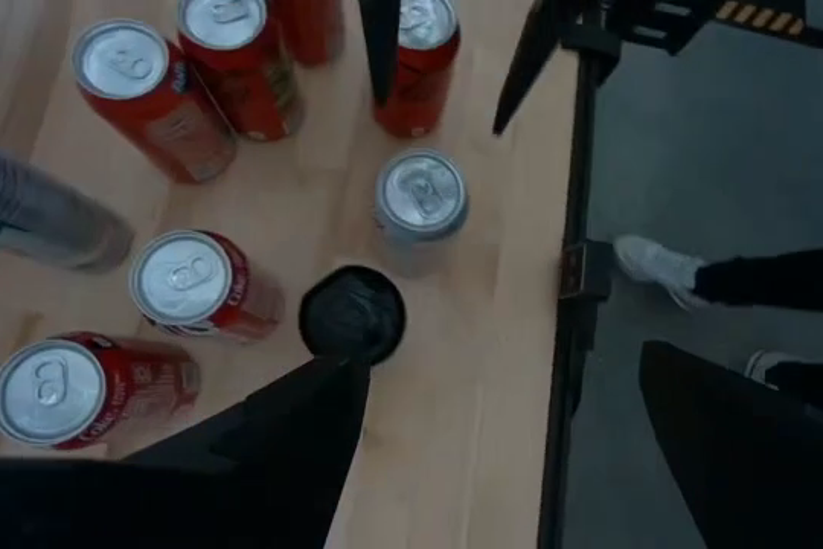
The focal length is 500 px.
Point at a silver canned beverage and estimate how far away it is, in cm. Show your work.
Position in the image: (38, 220)
Edges: (23, 255), (57, 182)
Size in pixels = sqrt((57 - 23)^2 + (255 - 182)^2) = 81 px
True size: about 5.0 cm
Distance = focal length * true size / size in pixels = 500 * 5.0 / 81 = 30.9 cm
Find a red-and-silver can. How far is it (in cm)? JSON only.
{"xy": [140, 86], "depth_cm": 29.4}
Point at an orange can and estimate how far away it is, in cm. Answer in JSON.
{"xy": [227, 31], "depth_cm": 30.7}
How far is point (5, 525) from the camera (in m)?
0.035
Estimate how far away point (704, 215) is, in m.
1.423
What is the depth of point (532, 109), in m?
0.465
